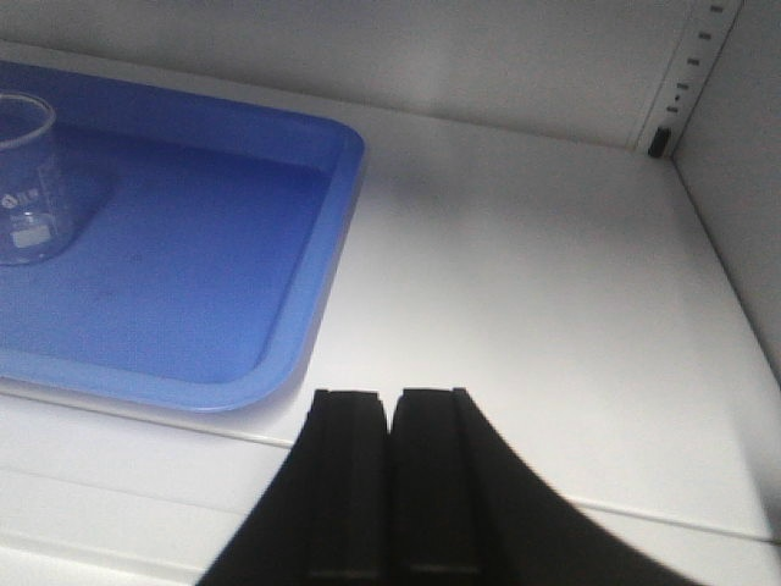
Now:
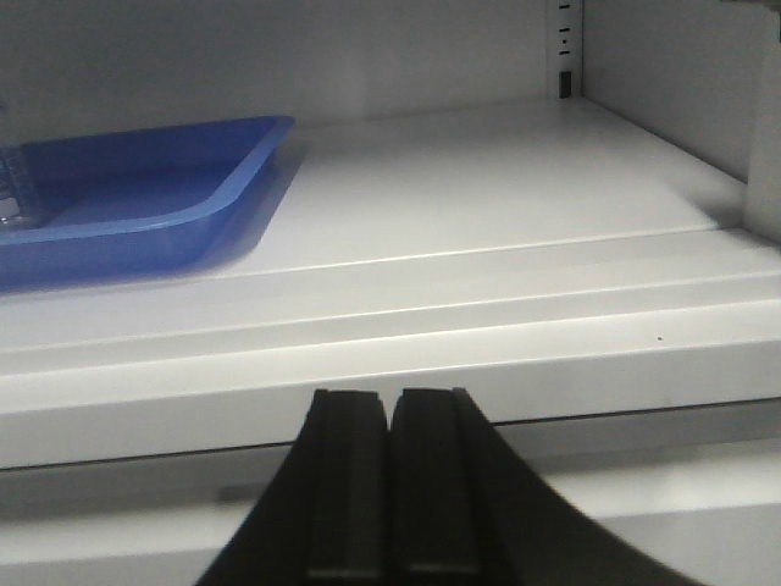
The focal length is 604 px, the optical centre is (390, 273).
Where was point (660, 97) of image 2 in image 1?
[753, 258]
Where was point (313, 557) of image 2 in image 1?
on the gripper
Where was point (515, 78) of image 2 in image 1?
[607, 114]
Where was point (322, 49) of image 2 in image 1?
[411, 23]
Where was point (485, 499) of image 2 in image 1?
on the gripper
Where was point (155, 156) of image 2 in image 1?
[204, 126]
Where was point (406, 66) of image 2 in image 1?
[497, 68]
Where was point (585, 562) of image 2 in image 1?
on the gripper
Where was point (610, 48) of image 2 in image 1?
[721, 145]
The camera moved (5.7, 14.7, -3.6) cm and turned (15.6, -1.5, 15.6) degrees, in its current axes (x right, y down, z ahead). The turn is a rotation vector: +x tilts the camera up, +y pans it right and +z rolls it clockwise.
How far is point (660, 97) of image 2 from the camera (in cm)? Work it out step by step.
In image 1: (753, 258)
Lens distortion: small
With the camera's turn undone = (753, 258) rotated by (-15.6, 1.5, -15.6) degrees = (782, 321)
Disparity in y = 321 − 97 = 224 px
Pixels from centre = 321 − 273 = 48 px
Depth = (focal length × move down − pixels from centre × move ahead) / disparity = (604 × 14.7 − 48 × (-3.6)) / 224 = (8878.8 − (-172.8)) / 224 = 9051.6 / 224 = 40.4 cm
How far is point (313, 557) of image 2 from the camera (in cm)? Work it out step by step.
In image 1: it moves with the camera, so can't triangulate
Estimated depth ≈ 7.0 cm
